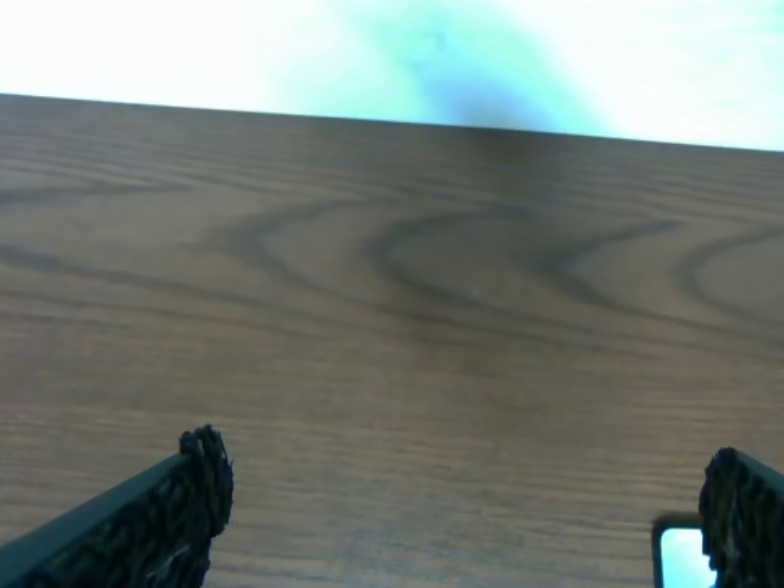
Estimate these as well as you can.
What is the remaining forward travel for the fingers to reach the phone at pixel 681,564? 11.9 cm
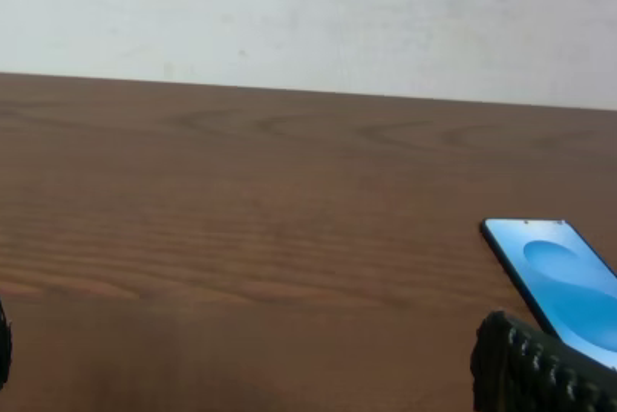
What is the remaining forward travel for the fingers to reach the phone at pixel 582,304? 17.5 cm
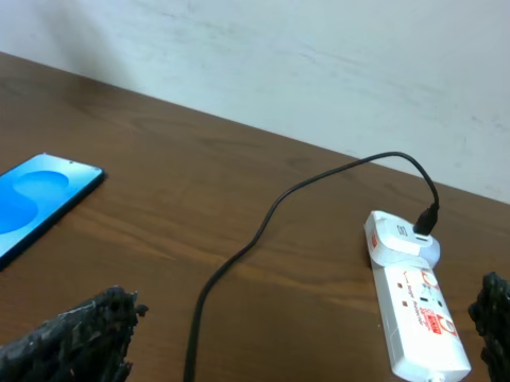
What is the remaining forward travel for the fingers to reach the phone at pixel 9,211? 18.2 cm
